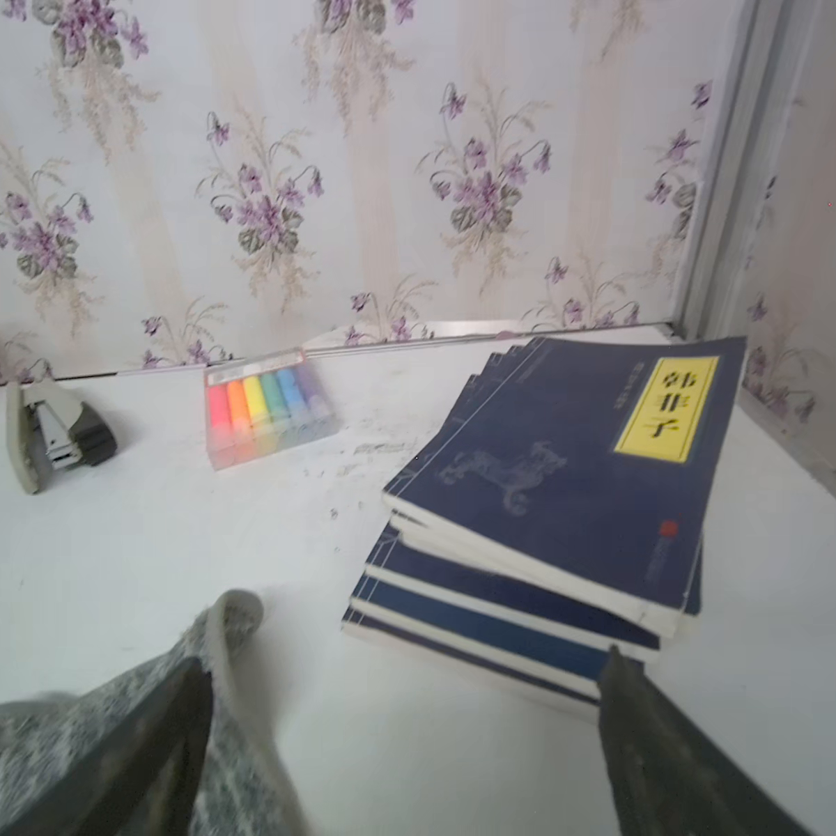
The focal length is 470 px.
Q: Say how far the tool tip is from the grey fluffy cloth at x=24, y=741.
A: 204 mm, roughly.
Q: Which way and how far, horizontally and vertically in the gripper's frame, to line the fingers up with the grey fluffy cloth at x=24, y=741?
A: It's 157 mm left and 117 mm down in the gripper's frame.
